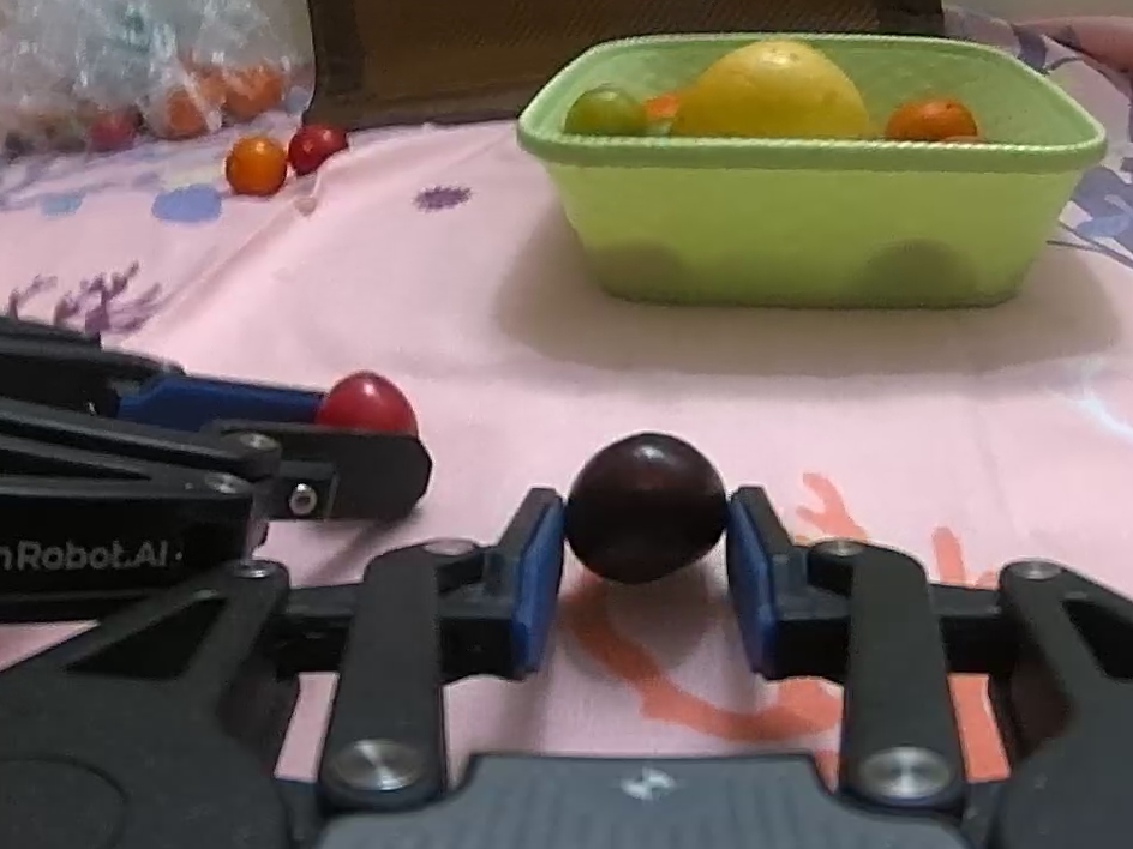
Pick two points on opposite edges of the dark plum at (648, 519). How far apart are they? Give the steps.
Real span ≈ 2.4 cm
Endpoints: (611, 444), (675, 573)
Span in pixels = sqrt((675 - 611)^2 + (573 - 444)^2) = 144 px
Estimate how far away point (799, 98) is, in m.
0.25
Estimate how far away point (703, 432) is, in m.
0.21
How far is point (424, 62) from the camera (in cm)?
54.8
